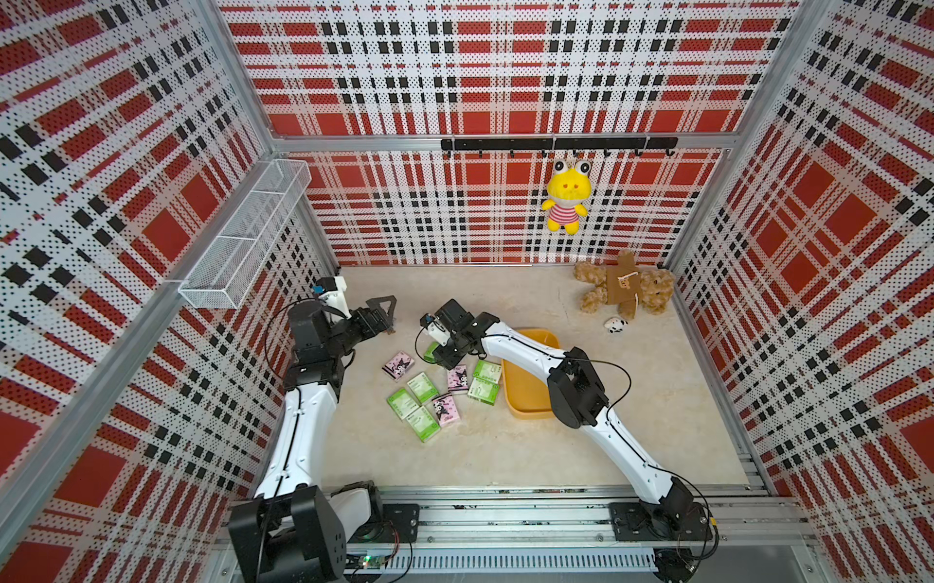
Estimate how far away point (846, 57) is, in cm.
66.7
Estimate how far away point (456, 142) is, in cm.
89.2
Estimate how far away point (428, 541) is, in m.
0.732
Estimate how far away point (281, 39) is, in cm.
75.3
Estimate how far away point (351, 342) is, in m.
0.688
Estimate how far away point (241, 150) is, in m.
0.824
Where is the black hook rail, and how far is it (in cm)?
(637, 144), 89.9 cm
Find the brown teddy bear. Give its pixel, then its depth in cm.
(623, 284), 108.7 cm
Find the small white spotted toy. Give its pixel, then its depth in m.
(613, 325), 1.061 m
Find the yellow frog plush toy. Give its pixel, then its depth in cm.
(568, 188), 93.6 cm
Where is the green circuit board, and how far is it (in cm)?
(368, 561), 70.2 cm
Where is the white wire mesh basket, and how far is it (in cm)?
(222, 279), 69.6 cm
